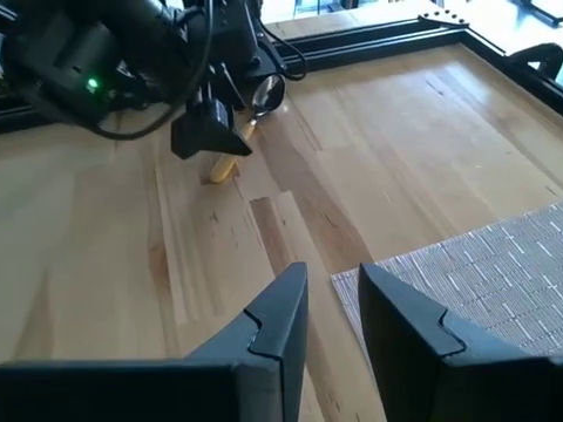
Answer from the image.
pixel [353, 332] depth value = 0.29 meters
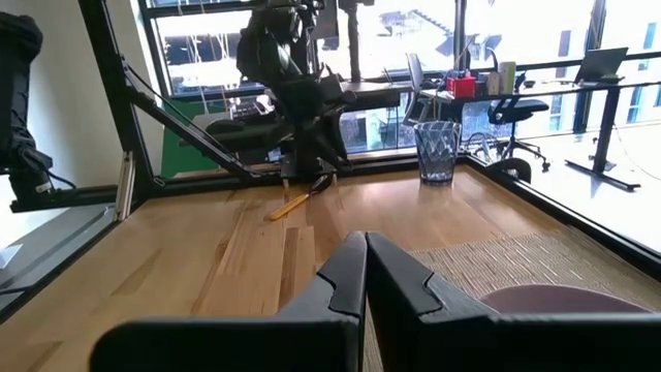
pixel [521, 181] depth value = 0.62 meters
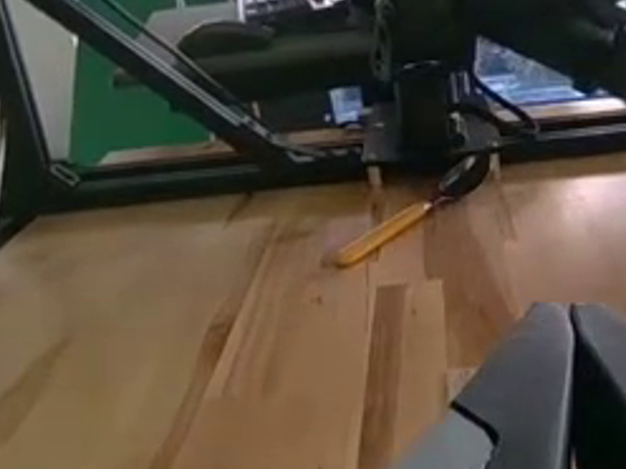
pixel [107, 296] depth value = 0.61 meters
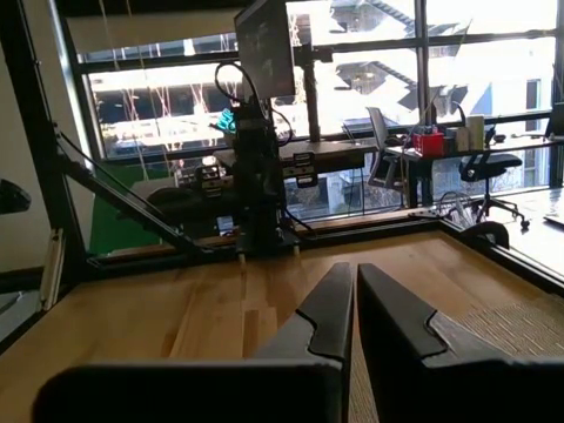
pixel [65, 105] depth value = 3.18 meters
